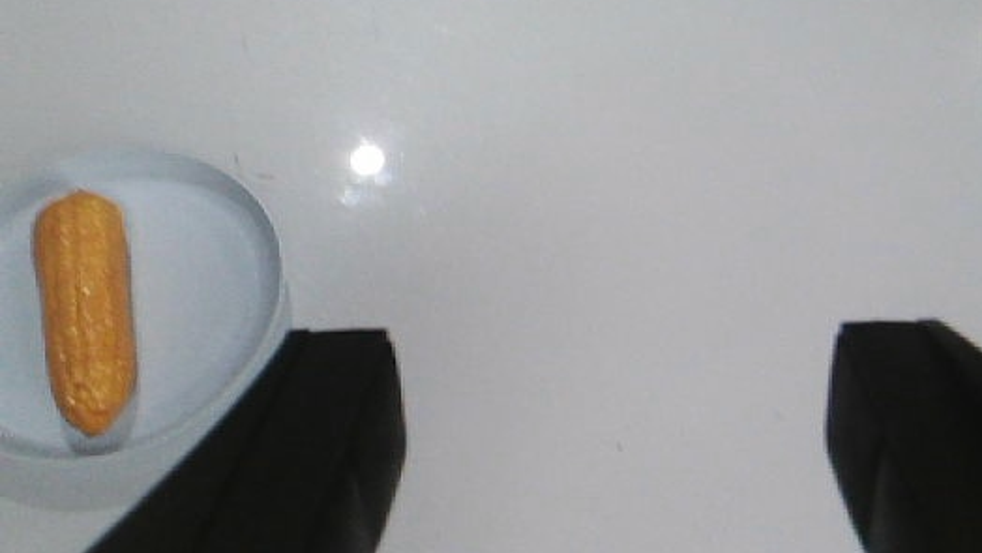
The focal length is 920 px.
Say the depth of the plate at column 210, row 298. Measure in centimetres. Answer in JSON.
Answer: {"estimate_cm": 53.9}
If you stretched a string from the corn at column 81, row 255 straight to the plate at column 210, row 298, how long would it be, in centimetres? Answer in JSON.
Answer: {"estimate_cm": 7.2}
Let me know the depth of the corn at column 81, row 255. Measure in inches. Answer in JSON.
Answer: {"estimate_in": 19.7}
